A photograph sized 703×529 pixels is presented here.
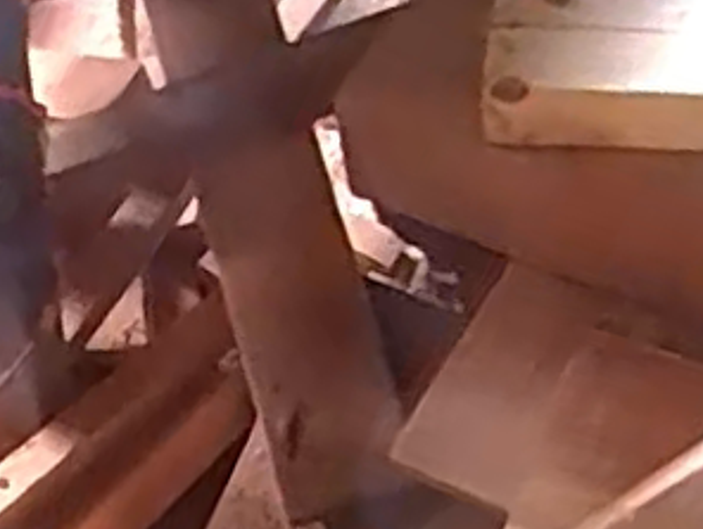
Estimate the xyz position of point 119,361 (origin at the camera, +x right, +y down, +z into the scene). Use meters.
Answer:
(-0.205, 0.086, 1.170)

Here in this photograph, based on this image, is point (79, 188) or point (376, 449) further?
point (79, 188)

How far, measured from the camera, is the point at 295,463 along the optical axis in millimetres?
1030

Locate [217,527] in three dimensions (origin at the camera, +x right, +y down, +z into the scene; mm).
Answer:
(-106, 209, 1048)

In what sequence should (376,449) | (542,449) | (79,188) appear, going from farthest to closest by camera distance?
(79,188)
(376,449)
(542,449)

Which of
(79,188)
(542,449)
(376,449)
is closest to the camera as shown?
(542,449)

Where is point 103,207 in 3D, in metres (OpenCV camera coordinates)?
(-0.211, -0.049, 1.124)

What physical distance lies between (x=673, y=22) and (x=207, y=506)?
0.589 m

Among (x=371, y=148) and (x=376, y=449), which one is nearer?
(x=371, y=148)

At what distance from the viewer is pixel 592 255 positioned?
2.337 feet

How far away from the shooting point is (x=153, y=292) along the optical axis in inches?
47.36

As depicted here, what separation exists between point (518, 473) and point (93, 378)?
562mm

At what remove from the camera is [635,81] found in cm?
66.6

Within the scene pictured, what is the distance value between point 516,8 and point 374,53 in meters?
0.098

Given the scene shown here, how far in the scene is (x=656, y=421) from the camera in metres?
0.678

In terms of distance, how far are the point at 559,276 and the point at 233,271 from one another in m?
0.400

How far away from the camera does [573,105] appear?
671mm

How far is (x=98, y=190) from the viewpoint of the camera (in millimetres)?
1123

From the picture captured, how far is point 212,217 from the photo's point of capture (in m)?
1.106

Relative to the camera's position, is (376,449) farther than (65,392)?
No

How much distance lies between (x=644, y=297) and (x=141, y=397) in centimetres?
56.5

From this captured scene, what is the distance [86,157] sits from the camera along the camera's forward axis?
3.487 ft

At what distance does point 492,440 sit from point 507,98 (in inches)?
6.97
